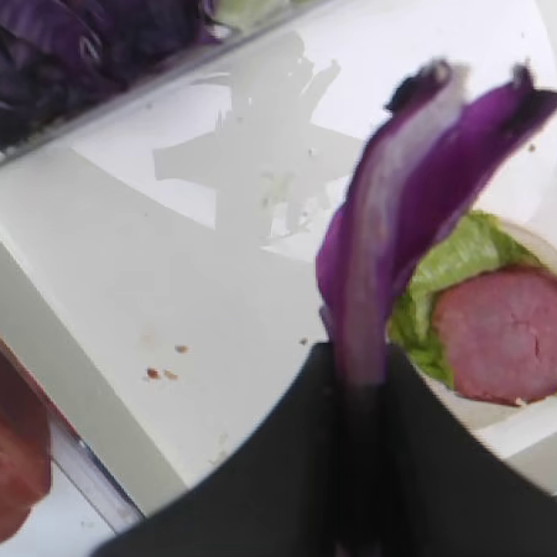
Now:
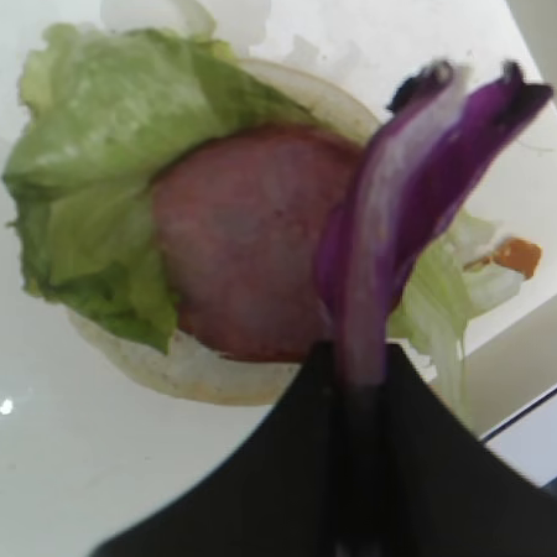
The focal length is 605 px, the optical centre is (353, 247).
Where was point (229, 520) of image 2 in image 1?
on the gripper
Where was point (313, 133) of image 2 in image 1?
[542, 273]
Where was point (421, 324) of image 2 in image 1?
out of view
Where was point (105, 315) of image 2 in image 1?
[428, 364]
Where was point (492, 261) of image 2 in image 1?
out of view
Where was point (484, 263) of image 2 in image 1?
out of view
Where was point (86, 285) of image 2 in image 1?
[426, 348]
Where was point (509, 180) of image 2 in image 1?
out of view
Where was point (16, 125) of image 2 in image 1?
hidden
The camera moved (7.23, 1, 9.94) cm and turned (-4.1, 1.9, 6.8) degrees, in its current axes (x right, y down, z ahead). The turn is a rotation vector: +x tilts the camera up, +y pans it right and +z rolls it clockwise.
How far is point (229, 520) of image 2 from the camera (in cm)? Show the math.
In image 1: it moves with the camera, so can't triangulate
Depth ≈ 6.1 cm
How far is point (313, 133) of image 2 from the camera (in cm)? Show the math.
In image 1: (542, 273)
Lens distortion: small
With the camera's turn undone = (542, 273) rotated by (4.1, -1.9, -6.8) degrees = (520, 209)
Parallax in x = 520 - 313 = 207 px
Pixels from centre = 520 - 353 = 167 px
Depth = (focal length × move right - pixels from centre × move ahead) / parallax = (605 × 7.23 - 167 × 9.94) / 207 = (4374.15 - 1659.98) / 207 = 2714.17 / 207 = 13.1 cm
